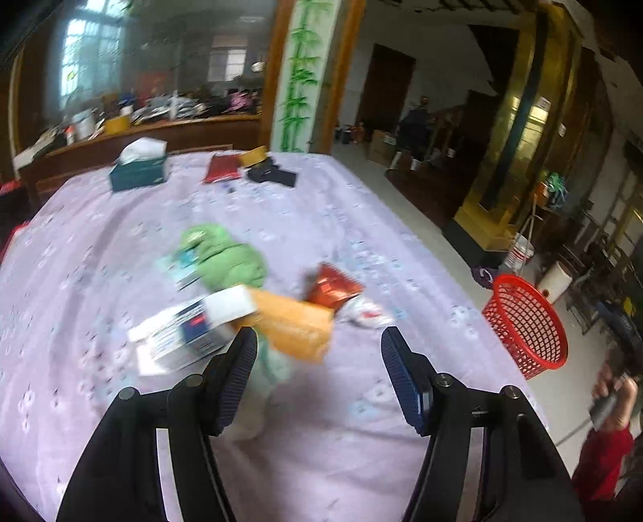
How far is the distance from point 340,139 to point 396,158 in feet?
4.275

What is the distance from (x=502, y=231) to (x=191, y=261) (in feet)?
7.066

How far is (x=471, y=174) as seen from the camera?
2387 millimetres

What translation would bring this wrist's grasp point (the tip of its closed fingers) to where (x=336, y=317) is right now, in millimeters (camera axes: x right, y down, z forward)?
(18, 19, 132)

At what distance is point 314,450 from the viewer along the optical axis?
16.5 cm

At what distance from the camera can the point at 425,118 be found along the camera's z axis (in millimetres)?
2320

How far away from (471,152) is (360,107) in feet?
7.747

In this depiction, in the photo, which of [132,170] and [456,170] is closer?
[132,170]

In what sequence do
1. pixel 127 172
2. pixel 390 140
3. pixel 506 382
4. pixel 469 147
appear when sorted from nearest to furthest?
pixel 506 382, pixel 127 172, pixel 469 147, pixel 390 140

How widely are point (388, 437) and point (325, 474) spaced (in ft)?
0.221

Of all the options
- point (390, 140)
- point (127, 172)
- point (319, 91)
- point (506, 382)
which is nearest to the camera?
point (506, 382)

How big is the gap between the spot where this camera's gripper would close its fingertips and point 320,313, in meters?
0.093

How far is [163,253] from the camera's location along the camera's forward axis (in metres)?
0.300

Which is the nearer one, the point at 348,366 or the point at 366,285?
the point at 348,366

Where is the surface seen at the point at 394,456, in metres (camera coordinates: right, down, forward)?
(0.066, 0.168, 0.165)

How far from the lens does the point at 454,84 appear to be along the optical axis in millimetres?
3301

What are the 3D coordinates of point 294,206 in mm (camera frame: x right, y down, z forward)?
(-48, -114, 452)

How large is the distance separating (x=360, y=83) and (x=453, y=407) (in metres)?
4.872

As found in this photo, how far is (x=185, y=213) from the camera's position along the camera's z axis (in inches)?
14.88

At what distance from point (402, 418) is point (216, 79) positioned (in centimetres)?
110.5

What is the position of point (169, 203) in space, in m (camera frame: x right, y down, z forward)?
(-0.284, -0.120, 0.394)

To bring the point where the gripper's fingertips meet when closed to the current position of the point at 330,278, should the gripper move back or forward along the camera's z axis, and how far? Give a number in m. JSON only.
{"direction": "forward", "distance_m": 0.109}

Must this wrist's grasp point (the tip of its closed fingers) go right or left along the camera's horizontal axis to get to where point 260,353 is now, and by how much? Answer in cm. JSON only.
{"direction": "left", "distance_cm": 4.9}

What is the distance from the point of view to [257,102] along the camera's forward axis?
2.418 ft

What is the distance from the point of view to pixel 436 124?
2432mm

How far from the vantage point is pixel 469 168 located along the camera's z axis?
7.969ft

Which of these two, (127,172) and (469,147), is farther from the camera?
(469,147)
